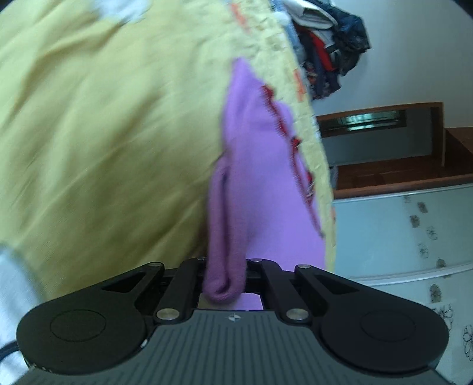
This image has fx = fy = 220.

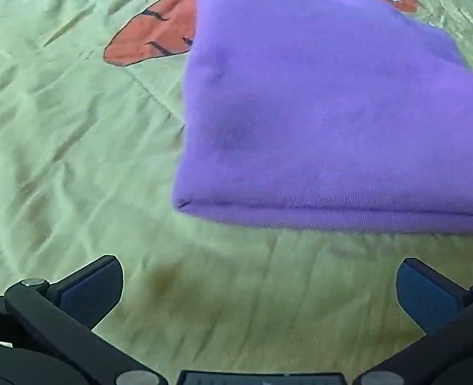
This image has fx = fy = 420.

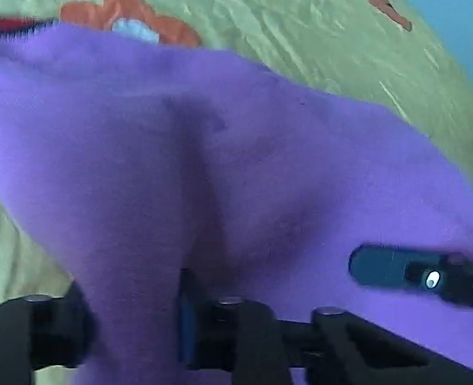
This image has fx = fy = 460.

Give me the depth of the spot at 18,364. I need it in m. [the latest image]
About 0.067 m

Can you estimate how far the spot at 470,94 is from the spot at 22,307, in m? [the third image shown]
About 0.585 m

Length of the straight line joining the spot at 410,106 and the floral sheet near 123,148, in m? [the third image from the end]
About 2.843 m

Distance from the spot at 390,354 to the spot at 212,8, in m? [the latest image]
About 0.326 m

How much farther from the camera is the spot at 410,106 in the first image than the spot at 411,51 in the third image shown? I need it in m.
1.229 m

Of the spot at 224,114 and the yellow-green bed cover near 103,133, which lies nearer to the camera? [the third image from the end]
The yellow-green bed cover near 103,133

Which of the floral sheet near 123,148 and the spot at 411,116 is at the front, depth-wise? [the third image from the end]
The floral sheet near 123,148

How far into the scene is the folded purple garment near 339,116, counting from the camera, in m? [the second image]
About 0.239 m

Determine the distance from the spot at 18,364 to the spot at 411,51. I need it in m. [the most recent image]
About 0.542 m

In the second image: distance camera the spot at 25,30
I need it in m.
About 0.288 m

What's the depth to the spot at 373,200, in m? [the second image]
About 0.197 m

